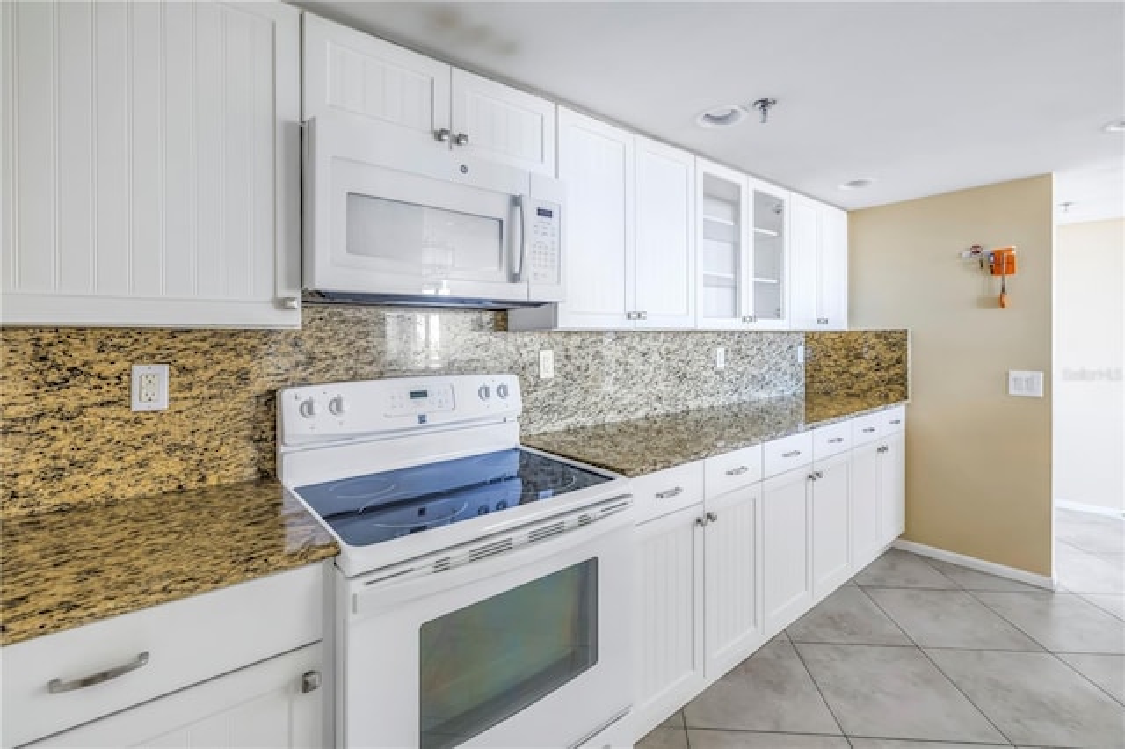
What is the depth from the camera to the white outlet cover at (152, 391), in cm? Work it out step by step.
Edge pixels: (149, 364), (149, 411)
Actual size across the view ≈ 12.3 cm
Size in pixels = 411 - 364 = 47 px
Focal length ≈ 540 px
Depth = focal length × actual size / size in pixels = 540 × 12.3 / 47 = 141.3 cm
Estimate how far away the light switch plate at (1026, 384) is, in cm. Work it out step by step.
Edge pixels: (1007, 384), (1044, 384)
Actual size across the view ≈ 19.6 cm
Size in pixels = 1044 - 1007 = 37 px
Depth = focal length × actual size / size in pixels = 540 × 19.6 / 37 = 286.1 cm
